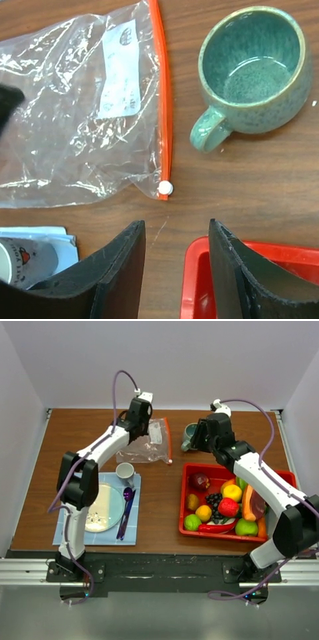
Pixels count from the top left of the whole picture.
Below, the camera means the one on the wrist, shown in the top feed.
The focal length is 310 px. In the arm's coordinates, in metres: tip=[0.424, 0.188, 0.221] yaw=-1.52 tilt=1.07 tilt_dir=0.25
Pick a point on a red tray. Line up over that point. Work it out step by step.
Red tray: pixel (298, 256)
Spot straight below the gripper: (242, 233)
Gap right in the image ≈ 0.055 m
Gap up in the image ≈ -0.021 m
Image right, in the arm's axes = (cos(yaw), sin(yaw)) = (cos(-1.52), sin(-1.52)) = (0.051, -0.999)
Image up, in the arm's axes = (-sin(yaw), cos(yaw)) = (0.999, 0.051)
Move = gap right × image right + gap up × image up = 0.055 × (0.051, -0.999) + (-0.021) × (0.999, 0.051) = (-0.018, -0.056) m
Target = tip + move = (0.424, 0.188) + (-0.018, -0.056) = (0.406, 0.132) m
Length of the move = √((-0.018)² + (-0.056)²) = 0.059 m
Lined up before the move (within 0.02 m)? 0.059 ≥ 0.02, so no
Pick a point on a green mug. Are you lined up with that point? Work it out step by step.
Green mug: pixel (254, 63)
Spot straight below the gripper: (242, 233)
Gap right in the image ≈ 0.024 m
Gap up in the image ≈ 0.184 m
Image right, in the arm's axes = (cos(yaw), sin(yaw)) = (cos(-1.52), sin(-1.52)) = (0.051, -0.999)
Image up, in the arm's axes = (-sin(yaw), cos(yaw)) = (0.999, 0.051)
Move = gap right × image right + gap up × image up = 0.024 × (0.051, -0.999) + 0.184 × (0.999, 0.051) = (0.185, -0.015) m
Target = tip + move = (0.424, 0.188) + (0.185, -0.015) = (0.609, 0.173) m
Length of the move = √(0.185² + (-0.015)²) = 0.186 m
Lined up (within 0.02 m)? 0.186 ≥ 0.02, so no
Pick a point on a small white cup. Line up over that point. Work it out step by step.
Small white cup: pixel (1, 256)
Spot straight below the gripper: (242, 233)
Gap right in the image ≈ -0.252 m
Gap up in the image ≈ -0.025 m
Image right, in the arm's axes = (cos(yaw), sin(yaw)) = (cos(-1.52), sin(-1.52)) = (0.051, -0.999)
Image up, in the arm's axes = (-sin(yaw), cos(yaw)) = (0.999, 0.051)
Move = gap right × image right + gap up × image up = -0.252 × (0.051, -0.999) + (-0.025) × (0.999, 0.051) = (-0.038, 0.250) m
Target = tip + move = (0.424, 0.188) + (-0.038, 0.250) = (0.386, 0.438) m
Length of the move = √((-0.038)² + 0.250²) = 0.253 m
Lined up before the move (within 0.02 m)? 0.253 ≥ 0.02, so no
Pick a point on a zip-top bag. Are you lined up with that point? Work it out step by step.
Zip-top bag: pixel (71, 114)
Spot straight below the gripper: (242, 233)
Gap right in the image ≈ -0.226 m
Gap up in the image ≈ 0.165 m
Image right, in the arm's axes = (cos(yaw), sin(yaw)) = (cos(-1.52), sin(-1.52)) = (0.051, -0.999)
Image up, in the arm's axes = (-sin(yaw), cos(yaw)) = (0.999, 0.051)
Move = gap right × image right + gap up × image up = -0.226 × (0.051, -0.999) + 0.165 × (0.999, 0.051) = (0.153, 0.234) m
Target = tip + move = (0.424, 0.188) + (0.153, 0.234) = (0.577, 0.422) m
Length of the move = √(0.153² + 0.234²) = 0.280 m
Lined up (within 0.02 m)? 0.280 ≥ 0.02, so no
